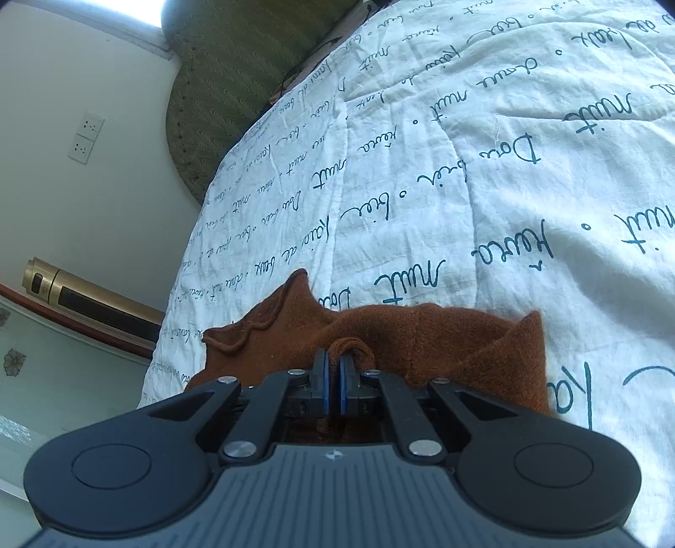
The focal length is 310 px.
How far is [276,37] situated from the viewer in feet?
2.579

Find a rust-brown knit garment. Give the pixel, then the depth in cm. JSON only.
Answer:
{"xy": [422, 337], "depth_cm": 11.7}

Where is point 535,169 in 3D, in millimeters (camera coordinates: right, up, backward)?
(99, 55, -124)

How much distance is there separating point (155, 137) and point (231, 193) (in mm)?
647

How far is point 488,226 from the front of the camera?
138 mm

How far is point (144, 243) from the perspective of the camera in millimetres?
1018

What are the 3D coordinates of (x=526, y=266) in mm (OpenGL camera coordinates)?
(82, 7, -116)

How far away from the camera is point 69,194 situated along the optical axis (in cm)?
81.3

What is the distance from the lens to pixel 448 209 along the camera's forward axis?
0.163 meters

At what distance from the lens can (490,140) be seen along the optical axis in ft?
0.503

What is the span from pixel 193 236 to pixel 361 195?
0.488 m

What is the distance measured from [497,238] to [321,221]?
0.159 metres

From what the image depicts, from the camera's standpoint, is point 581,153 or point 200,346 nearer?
point 581,153

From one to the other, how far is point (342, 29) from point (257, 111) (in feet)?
1.280

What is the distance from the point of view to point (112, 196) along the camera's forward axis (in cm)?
89.0

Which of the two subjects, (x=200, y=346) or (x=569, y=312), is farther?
(x=200, y=346)

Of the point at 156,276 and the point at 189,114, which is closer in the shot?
the point at 189,114

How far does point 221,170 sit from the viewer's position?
2.006ft
